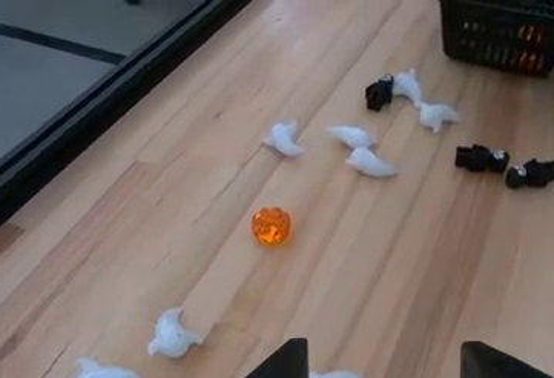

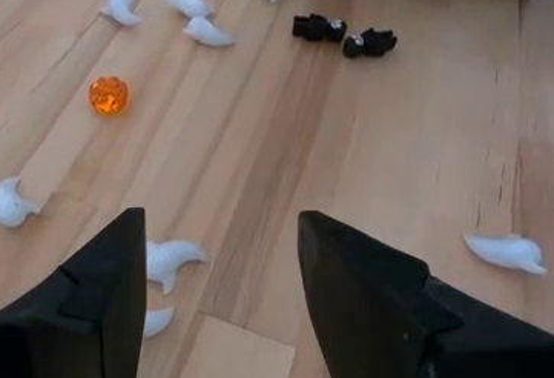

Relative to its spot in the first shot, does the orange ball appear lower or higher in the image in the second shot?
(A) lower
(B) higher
(B)

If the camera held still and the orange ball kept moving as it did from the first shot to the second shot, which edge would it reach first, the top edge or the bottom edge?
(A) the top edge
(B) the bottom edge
(A)

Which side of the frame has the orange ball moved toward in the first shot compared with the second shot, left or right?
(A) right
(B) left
(A)

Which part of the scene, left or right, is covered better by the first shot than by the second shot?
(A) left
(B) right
(A)

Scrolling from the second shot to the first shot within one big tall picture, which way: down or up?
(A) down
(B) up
(B)

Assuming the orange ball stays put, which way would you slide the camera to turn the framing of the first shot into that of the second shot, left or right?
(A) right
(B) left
(A)

